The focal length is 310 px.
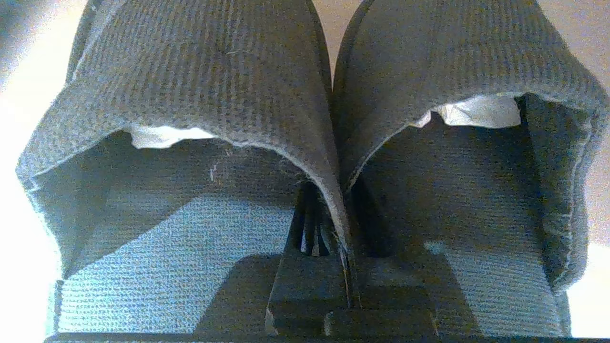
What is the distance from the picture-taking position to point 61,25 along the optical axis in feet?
0.687

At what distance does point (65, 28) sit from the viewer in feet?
0.686

